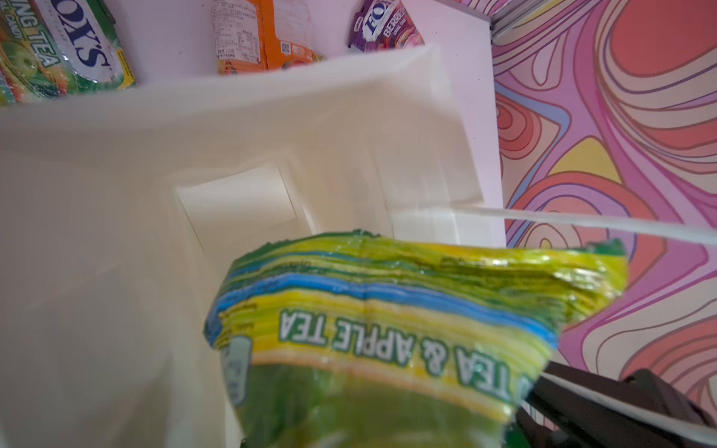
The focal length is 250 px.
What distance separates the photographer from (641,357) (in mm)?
435

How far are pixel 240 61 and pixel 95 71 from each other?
0.13m

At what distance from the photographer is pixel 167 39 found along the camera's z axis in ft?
0.92

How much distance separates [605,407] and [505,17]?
2.384ft

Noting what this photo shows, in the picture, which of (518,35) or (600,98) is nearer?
(600,98)

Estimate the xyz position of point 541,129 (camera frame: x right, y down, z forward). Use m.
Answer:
(0.392, -0.185, 0.546)

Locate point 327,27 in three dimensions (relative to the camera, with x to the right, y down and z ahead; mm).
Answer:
(-50, -267, 370)

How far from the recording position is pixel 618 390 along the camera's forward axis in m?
0.11

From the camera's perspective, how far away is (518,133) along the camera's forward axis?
1.938ft

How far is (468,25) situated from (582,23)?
20.4 cm

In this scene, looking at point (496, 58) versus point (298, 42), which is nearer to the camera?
point (298, 42)

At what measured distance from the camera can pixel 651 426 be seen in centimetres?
9.7

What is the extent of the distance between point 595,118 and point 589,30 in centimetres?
15.2

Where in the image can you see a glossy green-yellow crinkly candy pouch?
(387, 329)

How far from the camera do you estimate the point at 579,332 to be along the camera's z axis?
51.7cm

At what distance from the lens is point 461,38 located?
509 mm

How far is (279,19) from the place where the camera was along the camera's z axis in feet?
0.96

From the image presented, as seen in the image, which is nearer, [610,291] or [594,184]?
[610,291]
